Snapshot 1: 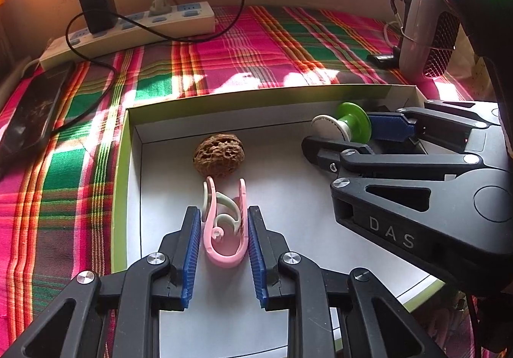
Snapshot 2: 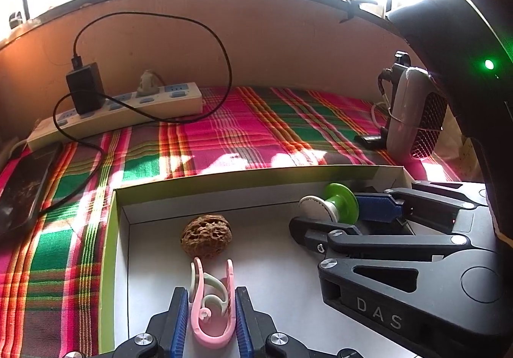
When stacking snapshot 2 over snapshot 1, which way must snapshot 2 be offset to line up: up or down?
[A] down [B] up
B
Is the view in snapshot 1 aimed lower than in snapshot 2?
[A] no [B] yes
B
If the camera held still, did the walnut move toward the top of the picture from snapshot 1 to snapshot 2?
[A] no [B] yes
A
